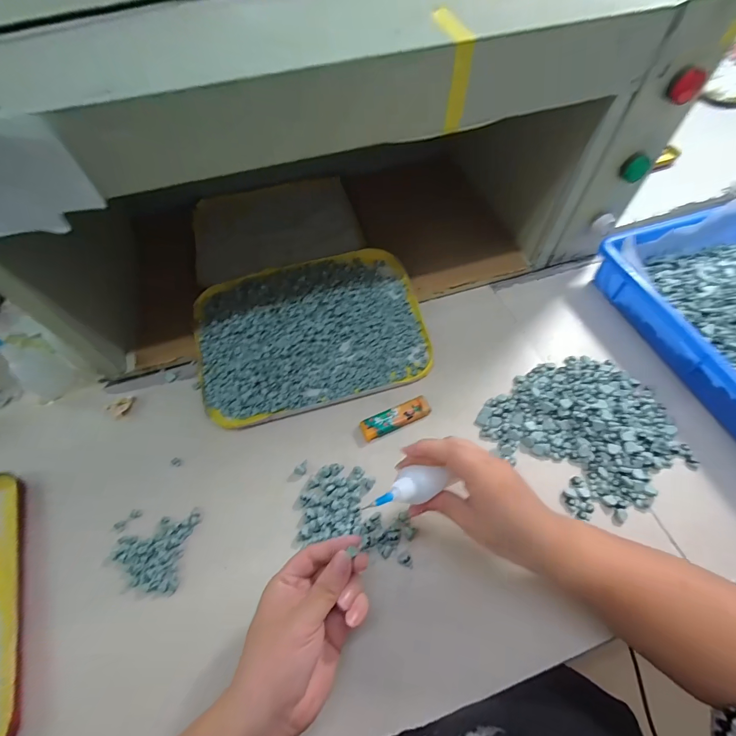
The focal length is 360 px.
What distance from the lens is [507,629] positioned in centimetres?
30.2

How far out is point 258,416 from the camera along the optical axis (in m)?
0.408

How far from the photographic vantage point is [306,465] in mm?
385

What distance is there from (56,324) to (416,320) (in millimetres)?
390

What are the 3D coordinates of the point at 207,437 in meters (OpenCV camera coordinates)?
(-0.178, 0.078, 0.402)

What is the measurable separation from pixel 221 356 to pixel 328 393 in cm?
13.9

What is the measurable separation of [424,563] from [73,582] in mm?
324

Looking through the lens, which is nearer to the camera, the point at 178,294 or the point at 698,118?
the point at 178,294

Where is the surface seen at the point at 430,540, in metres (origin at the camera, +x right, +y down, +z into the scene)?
(0.059, 0.162, 0.340)

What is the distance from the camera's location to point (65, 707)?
29.0 centimetres

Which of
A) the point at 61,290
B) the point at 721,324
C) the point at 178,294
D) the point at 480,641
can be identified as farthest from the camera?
the point at 178,294

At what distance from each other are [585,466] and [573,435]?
1.31 inches

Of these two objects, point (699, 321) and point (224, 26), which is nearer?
point (224, 26)

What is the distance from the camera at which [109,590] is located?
32.9cm

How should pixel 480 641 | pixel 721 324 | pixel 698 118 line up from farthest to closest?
pixel 698 118 → pixel 721 324 → pixel 480 641

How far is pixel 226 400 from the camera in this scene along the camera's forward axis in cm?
41.0

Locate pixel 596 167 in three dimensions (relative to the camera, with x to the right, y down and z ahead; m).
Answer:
(0.252, -0.222, 0.400)

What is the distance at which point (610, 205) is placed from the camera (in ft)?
1.500

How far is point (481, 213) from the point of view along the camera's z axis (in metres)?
0.533

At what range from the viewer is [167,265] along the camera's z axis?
51.2 centimetres

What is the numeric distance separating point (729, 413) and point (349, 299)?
1.424ft

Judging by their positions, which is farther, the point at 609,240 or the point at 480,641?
the point at 609,240

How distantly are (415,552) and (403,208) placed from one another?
448mm
